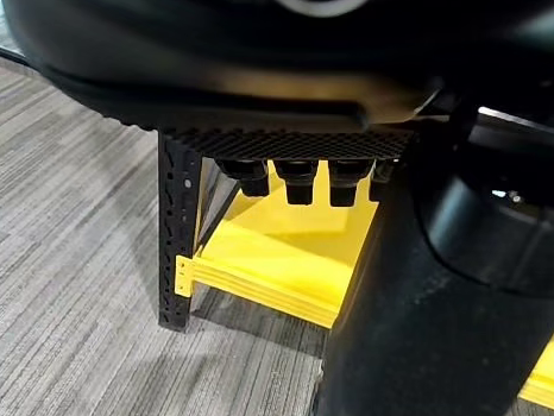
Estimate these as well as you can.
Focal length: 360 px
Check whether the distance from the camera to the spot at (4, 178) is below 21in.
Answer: No.
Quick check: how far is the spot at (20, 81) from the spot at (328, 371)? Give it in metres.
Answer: 1.048
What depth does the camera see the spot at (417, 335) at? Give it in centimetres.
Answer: 6.4
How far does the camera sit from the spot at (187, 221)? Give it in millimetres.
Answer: 464
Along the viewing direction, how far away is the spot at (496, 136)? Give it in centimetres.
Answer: 5.3
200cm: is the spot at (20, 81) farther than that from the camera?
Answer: No.
